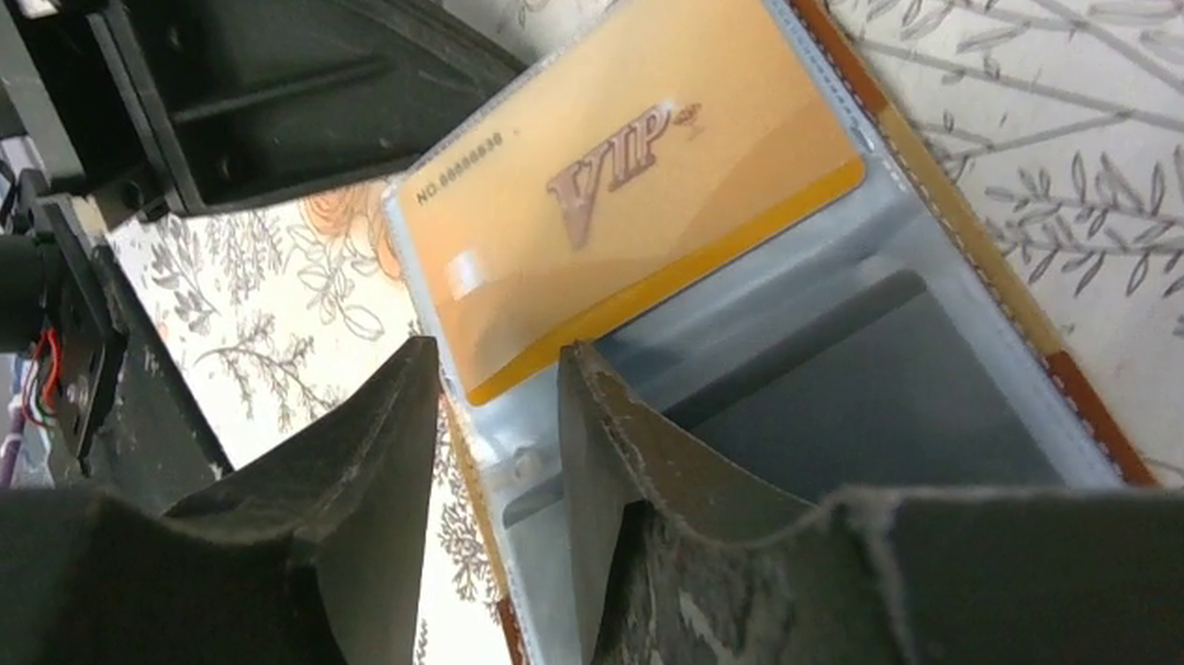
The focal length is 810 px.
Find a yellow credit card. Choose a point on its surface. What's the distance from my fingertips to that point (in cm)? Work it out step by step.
Where the fingertips would meet: pixel (496, 359), depth: about 14.9 cm
Yellow credit card: pixel (665, 146), depth: about 14.2 cm
Forward = object depth - fingertip depth = 14.2 - 14.9 = -0.7 cm
Right of the fingertips: about 3.0 cm
Down from the fingertips: about -3.8 cm
Total distance = sqrt(forward^2 + right^2 + down^2) = sqrt((-0.7)^2 + 3.0^2 + (-3.8)^2) = 4.9 cm
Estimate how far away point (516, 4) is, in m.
0.194
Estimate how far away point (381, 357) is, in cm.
22.4
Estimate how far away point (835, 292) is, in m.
0.123
